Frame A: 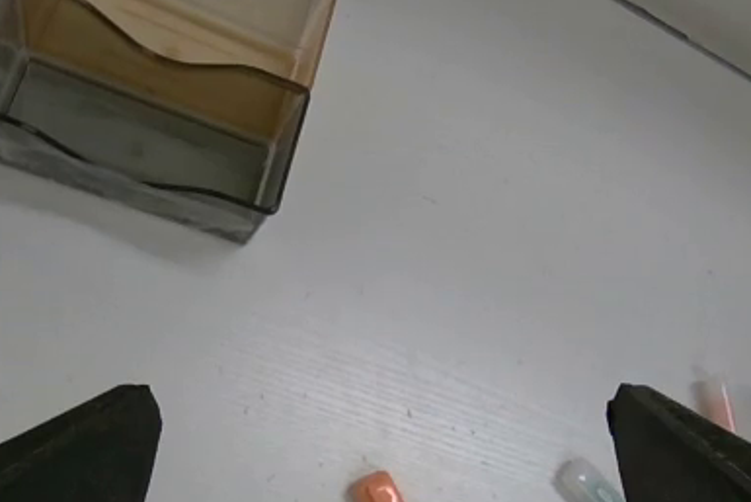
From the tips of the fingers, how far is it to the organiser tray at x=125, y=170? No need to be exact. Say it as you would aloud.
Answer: Thirty-three centimetres
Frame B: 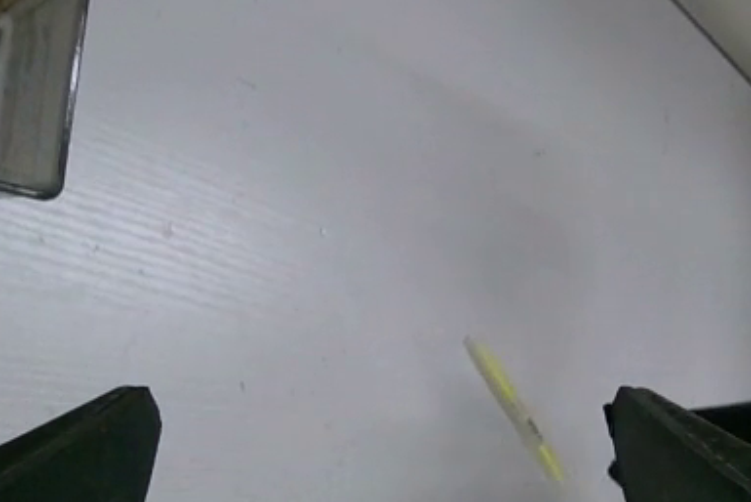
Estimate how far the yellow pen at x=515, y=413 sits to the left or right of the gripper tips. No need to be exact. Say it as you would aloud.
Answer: Eight centimetres right
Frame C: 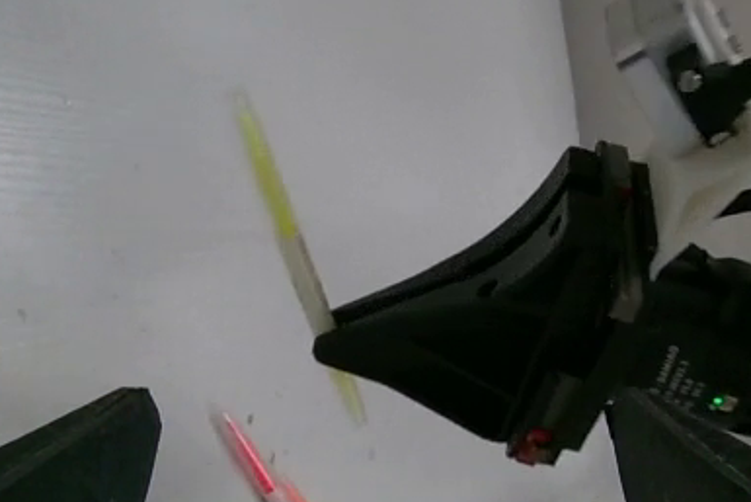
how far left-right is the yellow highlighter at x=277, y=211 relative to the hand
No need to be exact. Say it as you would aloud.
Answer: Seven centimetres left
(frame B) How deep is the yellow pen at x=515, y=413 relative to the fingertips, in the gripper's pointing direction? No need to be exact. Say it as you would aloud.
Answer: Nineteen centimetres
